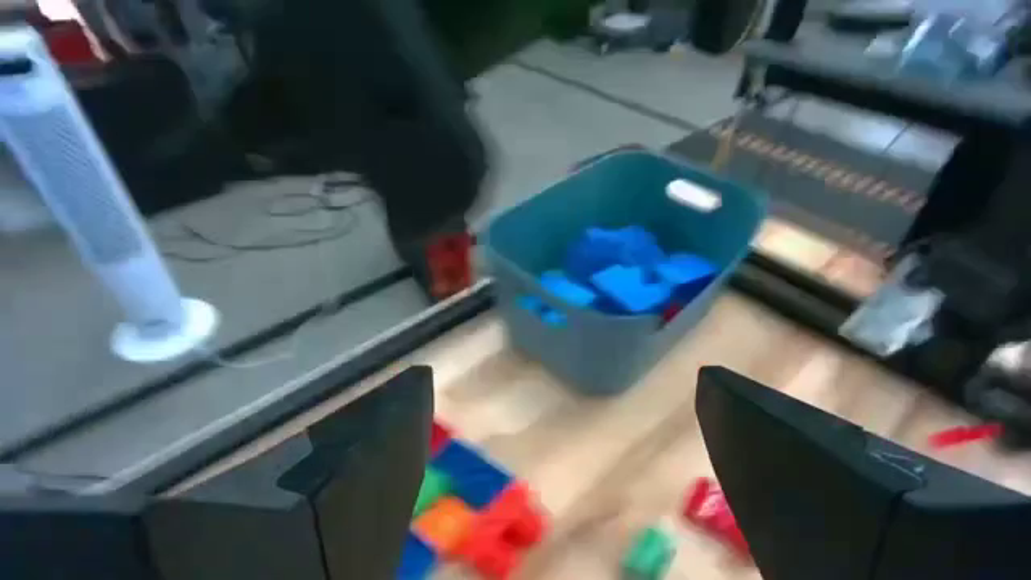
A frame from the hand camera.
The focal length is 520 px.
The sharp green block seen at (650, 556) is the target. Which way does the orange block seen at (442, 526) have to move in the image to reach it, right or left?
right

quick one: does the sharp green block seen at (650, 556) move right or left to get to the small blue block seen at (416, 556)?
left

Based on the photo, is the orange block seen at (442, 526) narrow enough to grip with fingers that open to 1 cm? (Y/N)
N

